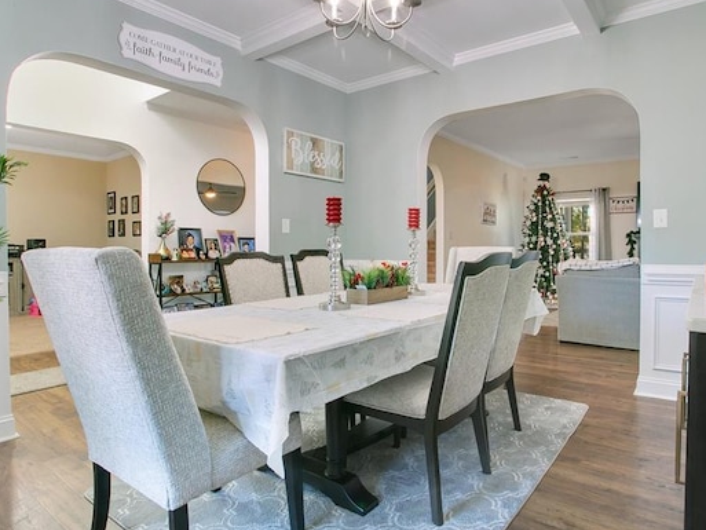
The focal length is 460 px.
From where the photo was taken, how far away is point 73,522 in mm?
1743

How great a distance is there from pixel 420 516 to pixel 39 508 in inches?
56.9

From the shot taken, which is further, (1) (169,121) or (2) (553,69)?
(1) (169,121)

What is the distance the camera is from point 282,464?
1388 mm

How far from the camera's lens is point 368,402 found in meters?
1.76

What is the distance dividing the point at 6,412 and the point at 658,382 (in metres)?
3.86

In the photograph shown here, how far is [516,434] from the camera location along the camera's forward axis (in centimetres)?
238

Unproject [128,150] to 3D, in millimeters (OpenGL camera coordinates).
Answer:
(-2571, 1318, -5431)

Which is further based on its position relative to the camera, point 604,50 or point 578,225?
point 578,225

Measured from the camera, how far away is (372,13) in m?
2.34

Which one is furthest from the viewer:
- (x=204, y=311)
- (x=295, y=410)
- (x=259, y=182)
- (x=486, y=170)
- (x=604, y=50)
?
(x=486, y=170)

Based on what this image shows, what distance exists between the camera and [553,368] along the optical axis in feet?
12.1

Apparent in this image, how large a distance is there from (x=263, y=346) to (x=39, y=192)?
7.74m

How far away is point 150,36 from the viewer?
3017mm

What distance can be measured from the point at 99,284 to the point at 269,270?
1.75 m

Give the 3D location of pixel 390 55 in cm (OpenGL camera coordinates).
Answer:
(31, 172, -372)

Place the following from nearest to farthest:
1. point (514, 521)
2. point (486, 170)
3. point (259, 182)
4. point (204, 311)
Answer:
point (514, 521) → point (204, 311) → point (259, 182) → point (486, 170)

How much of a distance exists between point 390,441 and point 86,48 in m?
2.80

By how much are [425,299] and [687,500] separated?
1.53 meters

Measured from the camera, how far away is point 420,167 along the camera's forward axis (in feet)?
13.5

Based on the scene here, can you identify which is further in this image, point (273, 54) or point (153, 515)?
point (273, 54)

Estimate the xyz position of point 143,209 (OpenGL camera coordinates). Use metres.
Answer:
(-2.41, 0.64, -5.46)

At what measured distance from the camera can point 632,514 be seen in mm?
1647
